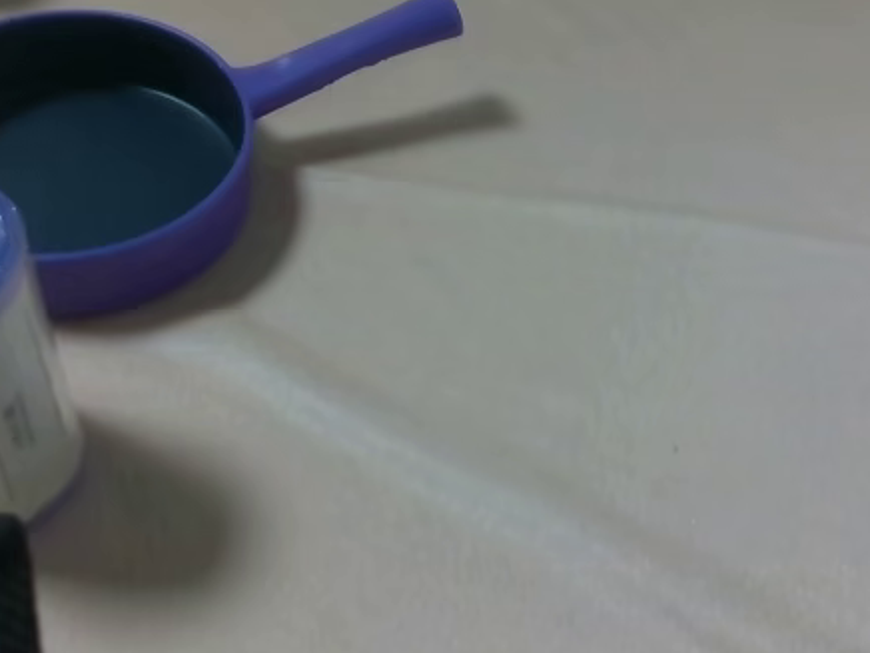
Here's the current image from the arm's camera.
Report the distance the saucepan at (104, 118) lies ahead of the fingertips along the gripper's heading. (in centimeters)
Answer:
around 40.9 cm
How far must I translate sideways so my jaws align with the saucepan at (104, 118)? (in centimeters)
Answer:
left by 15.3 cm
